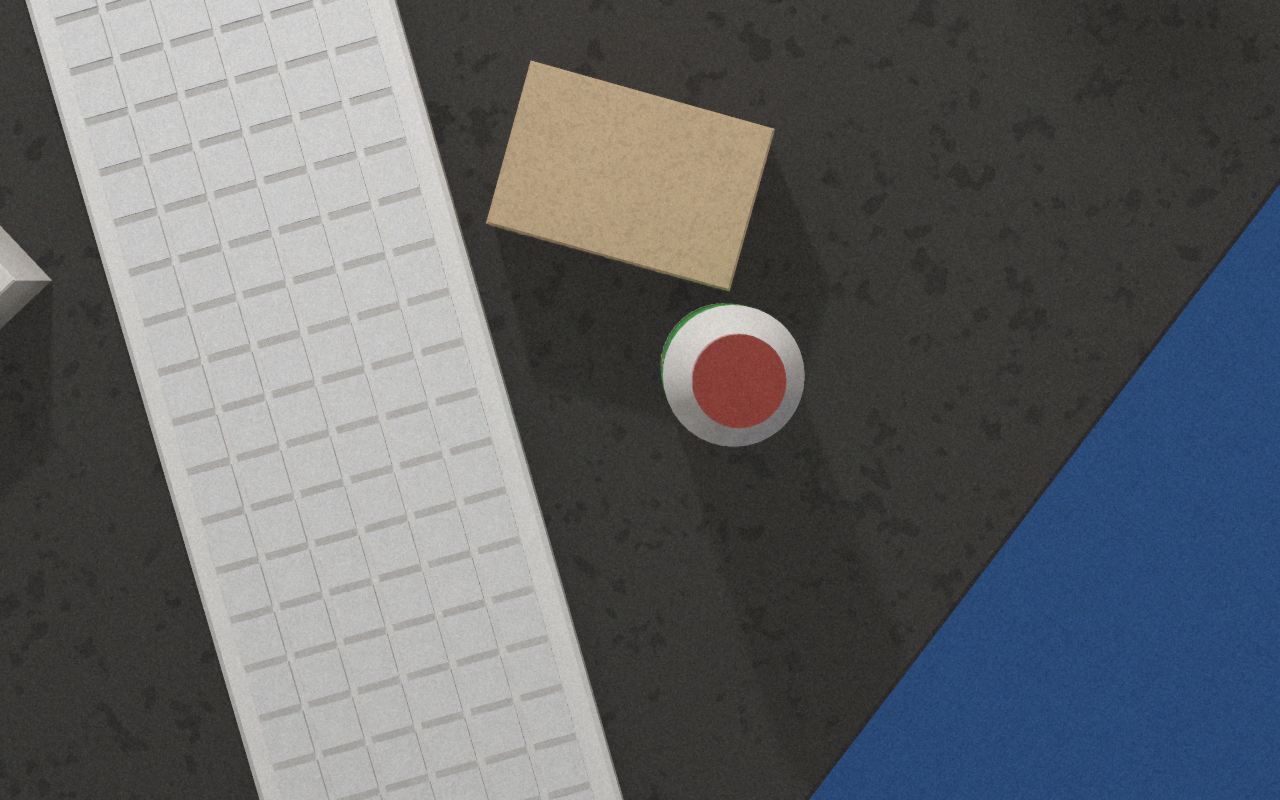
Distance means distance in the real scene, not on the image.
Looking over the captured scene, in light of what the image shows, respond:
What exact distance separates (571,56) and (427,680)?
0.779ft

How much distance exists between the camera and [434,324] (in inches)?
33.16

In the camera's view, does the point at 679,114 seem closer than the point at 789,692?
Yes

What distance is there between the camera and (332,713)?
2.787 feet

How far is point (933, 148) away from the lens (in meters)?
0.86

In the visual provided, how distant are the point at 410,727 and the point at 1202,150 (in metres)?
0.36

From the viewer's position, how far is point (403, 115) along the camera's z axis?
0.84 metres

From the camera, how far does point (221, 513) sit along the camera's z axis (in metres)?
0.85

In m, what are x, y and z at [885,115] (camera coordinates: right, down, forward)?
(0.091, -0.106, 0.856)

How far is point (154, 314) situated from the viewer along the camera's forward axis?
84.2 cm

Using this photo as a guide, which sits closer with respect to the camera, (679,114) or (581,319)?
(679,114)

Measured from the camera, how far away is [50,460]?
861 millimetres

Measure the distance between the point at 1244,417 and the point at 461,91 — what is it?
3.521 feet

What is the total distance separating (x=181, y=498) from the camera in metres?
0.85

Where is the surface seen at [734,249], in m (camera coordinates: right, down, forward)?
(0.033, -0.053, 0.810)

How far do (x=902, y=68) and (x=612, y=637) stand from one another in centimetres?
23.9
